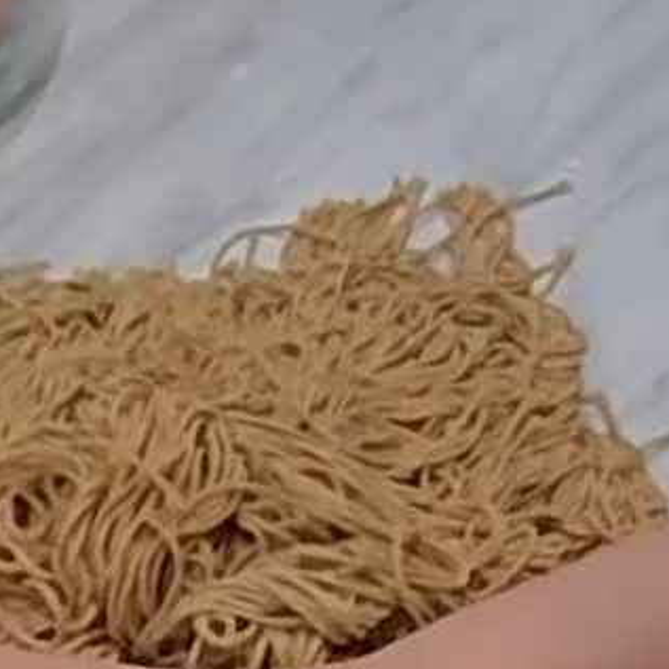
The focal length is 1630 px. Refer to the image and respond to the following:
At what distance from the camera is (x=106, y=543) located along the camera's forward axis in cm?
41.7

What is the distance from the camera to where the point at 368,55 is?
0.674 metres

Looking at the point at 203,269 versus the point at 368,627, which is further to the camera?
the point at 203,269

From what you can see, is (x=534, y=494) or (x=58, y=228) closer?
(x=534, y=494)

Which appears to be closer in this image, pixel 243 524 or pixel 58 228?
pixel 243 524

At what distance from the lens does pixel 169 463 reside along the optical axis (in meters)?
0.420

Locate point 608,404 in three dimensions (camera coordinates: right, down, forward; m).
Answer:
(0.092, 0.023, 0.542)

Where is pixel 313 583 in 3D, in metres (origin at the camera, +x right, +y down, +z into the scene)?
(-0.005, 0.061, 0.403)

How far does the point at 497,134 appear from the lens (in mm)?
640

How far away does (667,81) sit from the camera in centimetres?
63.8

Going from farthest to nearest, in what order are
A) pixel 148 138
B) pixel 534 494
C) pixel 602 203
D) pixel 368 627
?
1. pixel 148 138
2. pixel 602 203
3. pixel 534 494
4. pixel 368 627

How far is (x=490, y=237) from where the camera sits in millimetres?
596

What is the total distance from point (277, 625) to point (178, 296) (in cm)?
20.2

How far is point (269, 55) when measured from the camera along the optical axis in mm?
690

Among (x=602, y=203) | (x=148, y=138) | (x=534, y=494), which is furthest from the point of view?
(x=148, y=138)

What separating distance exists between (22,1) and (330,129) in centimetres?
13.1

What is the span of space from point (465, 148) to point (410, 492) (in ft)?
0.697

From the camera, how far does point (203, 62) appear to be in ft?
2.267

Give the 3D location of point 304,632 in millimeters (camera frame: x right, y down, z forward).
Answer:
(-7, 72, 394)

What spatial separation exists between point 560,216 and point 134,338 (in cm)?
16.2

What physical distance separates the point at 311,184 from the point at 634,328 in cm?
14.5

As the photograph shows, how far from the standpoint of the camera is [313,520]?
0.428 metres

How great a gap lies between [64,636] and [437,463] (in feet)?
0.420
